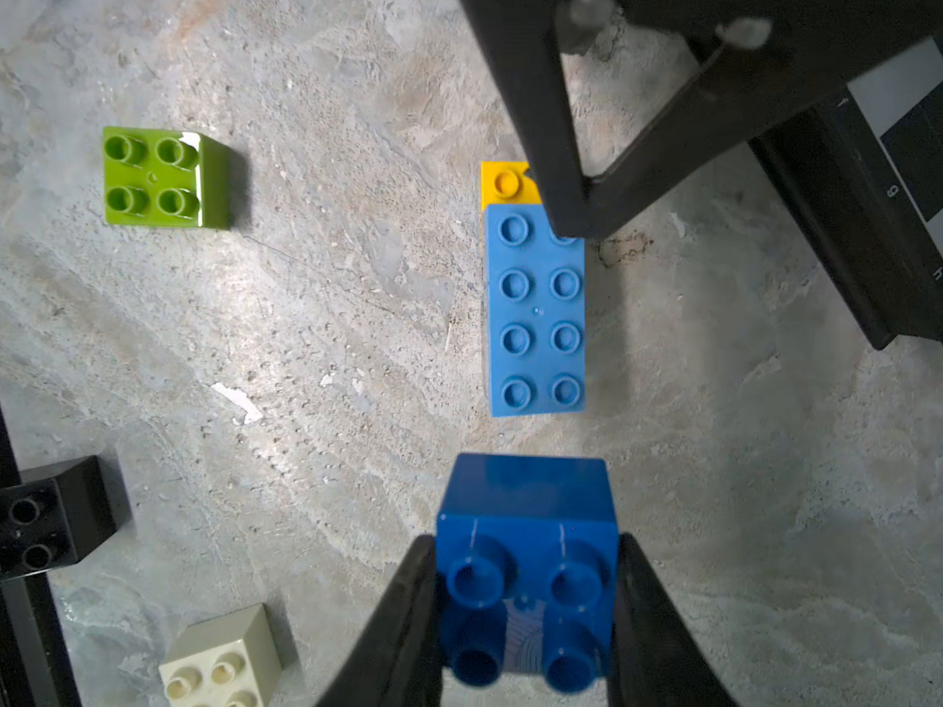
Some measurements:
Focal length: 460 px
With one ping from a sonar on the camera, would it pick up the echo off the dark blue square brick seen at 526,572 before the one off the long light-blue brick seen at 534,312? yes
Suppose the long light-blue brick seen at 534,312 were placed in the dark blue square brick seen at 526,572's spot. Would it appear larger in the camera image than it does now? yes
